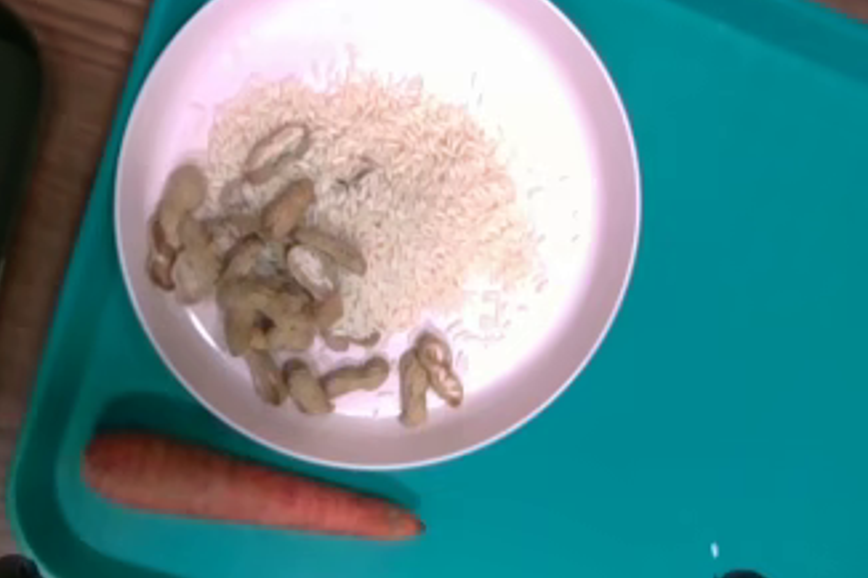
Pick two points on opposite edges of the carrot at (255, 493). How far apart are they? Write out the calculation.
Real size ≈ 12.6 cm
Edges: (87, 460), (421, 527)
Size in pixels = √((421 − 87)² + (527 − 460)²) = 341 px
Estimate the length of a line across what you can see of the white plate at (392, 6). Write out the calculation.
Real size ≈ 18.6 cm
Edges: (115, 203), (637, 203)
Size in pixels = 637 − 115 = 522 px
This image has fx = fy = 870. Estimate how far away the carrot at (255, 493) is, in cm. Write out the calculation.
Depth = focal length × real size / size in pixels = 870 × 12.6 / 341 = 32.1 cm
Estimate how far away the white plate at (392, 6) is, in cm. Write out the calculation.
Depth = focal length × real size / size in pixels = 870 × 18.6 / 522 = 31.0 cm
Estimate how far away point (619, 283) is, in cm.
32.0
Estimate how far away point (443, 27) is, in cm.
31.0
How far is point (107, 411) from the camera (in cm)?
32.3
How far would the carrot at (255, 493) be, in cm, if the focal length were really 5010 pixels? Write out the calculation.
Depth = focal length × real size / size in pixels = 5010 × 12.6 / 341 = 185.1 cm
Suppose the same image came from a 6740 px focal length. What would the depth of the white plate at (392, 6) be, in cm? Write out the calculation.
Depth = focal length × real size / size in pixels = 6740 × 18.6 / 522 = 240.2 cm
